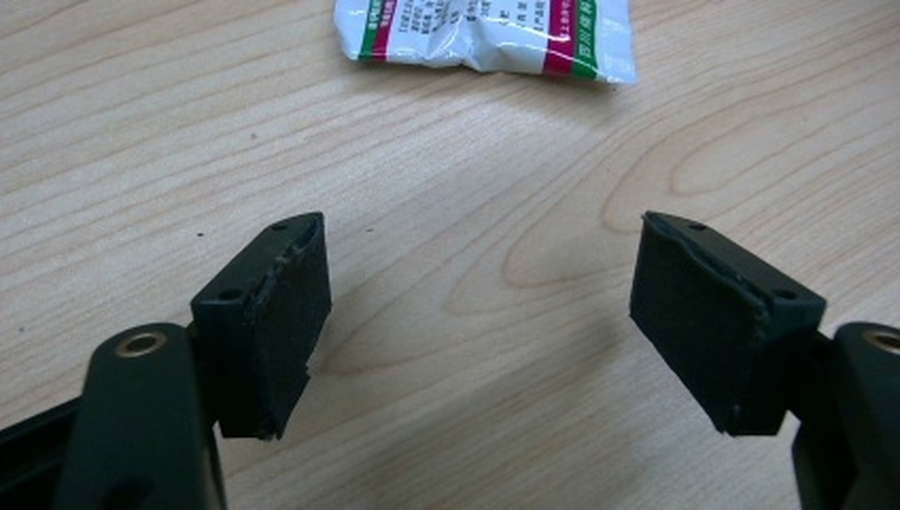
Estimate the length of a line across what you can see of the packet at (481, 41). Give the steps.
True size ≈ 7.8 cm
Edge pixels: (340, 41), (631, 41)
Size in pixels = 631 - 340 = 291 px
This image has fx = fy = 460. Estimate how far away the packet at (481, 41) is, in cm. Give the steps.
Distance = focal length · true size / size in pixels = 460 · 7.8 / 291 = 12.3 cm
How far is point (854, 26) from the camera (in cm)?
13.9
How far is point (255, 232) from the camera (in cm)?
11.2
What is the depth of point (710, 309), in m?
0.073
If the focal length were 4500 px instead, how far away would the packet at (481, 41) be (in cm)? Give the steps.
Distance = focal length · true size / size in pixels = 4500 · 7.8 / 291 = 120.6 cm
